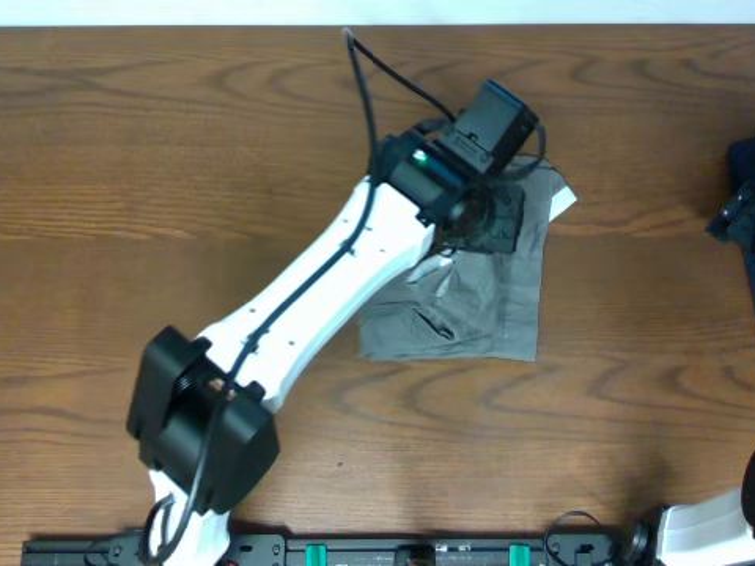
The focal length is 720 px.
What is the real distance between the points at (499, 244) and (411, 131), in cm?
18.5
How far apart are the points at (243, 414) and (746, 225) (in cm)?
56.8
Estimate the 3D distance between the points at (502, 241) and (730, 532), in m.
0.31
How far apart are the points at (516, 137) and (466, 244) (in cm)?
13.6
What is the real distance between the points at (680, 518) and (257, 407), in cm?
44.3
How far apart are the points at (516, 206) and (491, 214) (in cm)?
3.0
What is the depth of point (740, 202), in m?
0.76
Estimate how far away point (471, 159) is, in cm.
57.3
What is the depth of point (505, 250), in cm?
67.9
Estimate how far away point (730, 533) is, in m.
0.56
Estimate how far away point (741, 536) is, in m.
0.53
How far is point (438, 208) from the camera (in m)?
0.51
